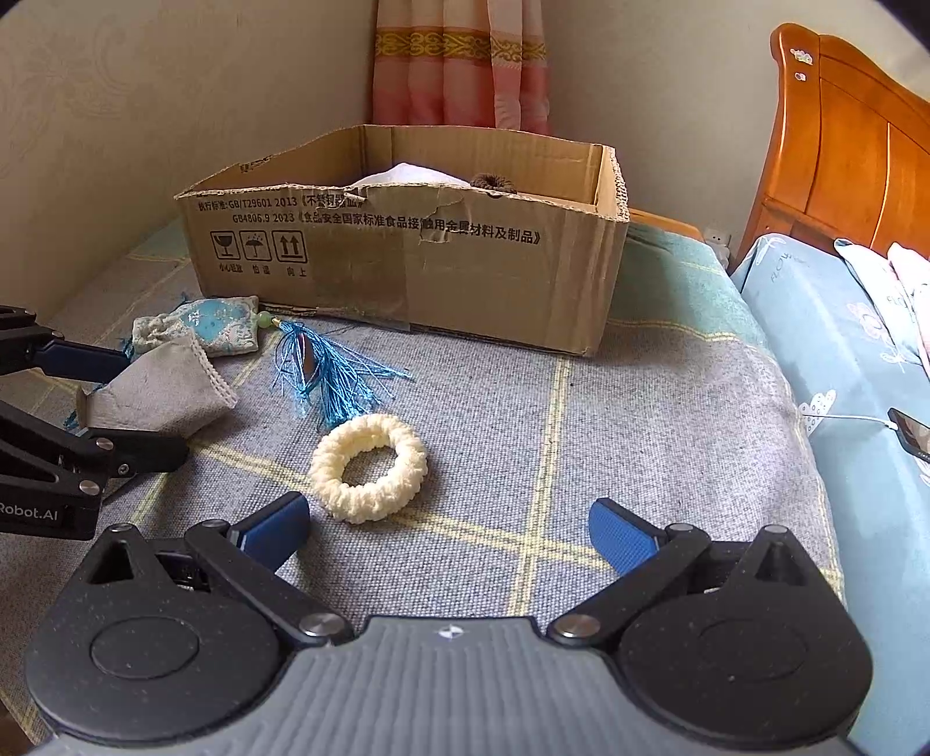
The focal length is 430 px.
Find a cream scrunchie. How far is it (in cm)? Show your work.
Location: (376, 499)
Edges: (321, 502), (415, 434)
Size in pixels = sqrt((415 - 321)**2 + (502 - 434)**2) = 116 px
True size ~ 4.2 cm
Depth = focal length * true size / size in pixels = 430 * 4.2 / 116 = 15.6 cm
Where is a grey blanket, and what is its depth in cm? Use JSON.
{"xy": [683, 421], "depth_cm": 18.4}
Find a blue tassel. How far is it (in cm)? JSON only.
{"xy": [343, 371], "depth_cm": 20.0}
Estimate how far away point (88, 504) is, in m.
0.096
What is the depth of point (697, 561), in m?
0.075
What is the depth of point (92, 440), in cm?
11.0
